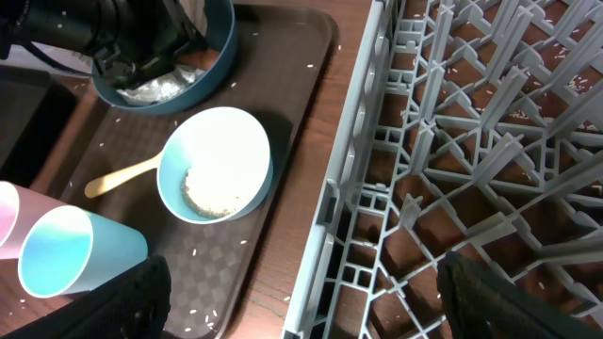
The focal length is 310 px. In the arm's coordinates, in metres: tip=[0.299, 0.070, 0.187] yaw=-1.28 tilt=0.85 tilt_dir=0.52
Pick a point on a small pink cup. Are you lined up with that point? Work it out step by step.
Small pink cup: at (25, 205)
Where the gripper would land if lowered vertically: (353, 288)
Gap right in the image ≈ -0.309 m
Gap up in the image ≈ 0.075 m
Image right, in the arm's axes = (cos(yaw), sin(yaw)) = (cos(-1.28), sin(-1.28)) = (0.287, -0.958)
Image up, in the arm's axes = (-sin(yaw), cos(yaw)) = (0.958, 0.287)
Move = gap right × image right + gap up × image up = -0.309 × (0.287, -0.958) + 0.075 × (0.958, 0.287) = (-0.017, 0.318) m
Target = tip + move = (0.299, 0.070) + (-0.017, 0.318) = (0.282, 0.388) m
Distance to move = √((-0.017)² + 0.318²) = 0.318 m
Lined up (within 0.02 m)? 0.318 ≥ 0.02, so no
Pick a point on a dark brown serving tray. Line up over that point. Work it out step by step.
Dark brown serving tray: at (268, 85)
Where the gripper would land if lowered vertically: (353, 288)
Gap right in the image ≈ -0.086 m
Gap up in the image ≈ 0.228 m
Image right, in the arm's axes = (cos(yaw), sin(yaw)) = (cos(-1.28), sin(-1.28)) = (0.287, -0.958)
Image up, in the arm's axes = (-sin(yaw), cos(yaw)) = (0.958, 0.287)
Move = gap right × image right + gap up × image up = -0.086 × (0.287, -0.958) + 0.228 × (0.958, 0.287) = (0.194, 0.148) m
Target = tip + move = (0.299, 0.070) + (0.194, 0.148) = (0.493, 0.218) m
Distance to move = √(0.194² + 0.148²) = 0.244 m
Lined up before the move (within 0.02 m)? 0.244 ≥ 0.02, so no
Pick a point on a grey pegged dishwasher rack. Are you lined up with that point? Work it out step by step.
Grey pegged dishwasher rack: at (515, 145)
Where the gripper would land if lowered vertically: (353, 288)
Gap right in the image ≈ 0.116 m
Gap up in the image ≈ 0.083 m
Image right, in the arm's axes = (cos(yaw), sin(yaw)) = (cos(-1.28), sin(-1.28)) = (0.287, -0.958)
Image up, in the arm's axes = (-sin(yaw), cos(yaw)) = (0.958, 0.287)
Move = gap right × image right + gap up × image up = 0.116 × (0.287, -0.958) + 0.083 × (0.958, 0.287) = (0.113, -0.087) m
Target = tip + move = (0.299, 0.070) + (0.113, -0.087) = (0.412, -0.017) m
Distance to move = √(0.113² + (-0.087)²) = 0.143 m
Lined up (within 0.02 m)? 0.143 ≥ 0.02, so no
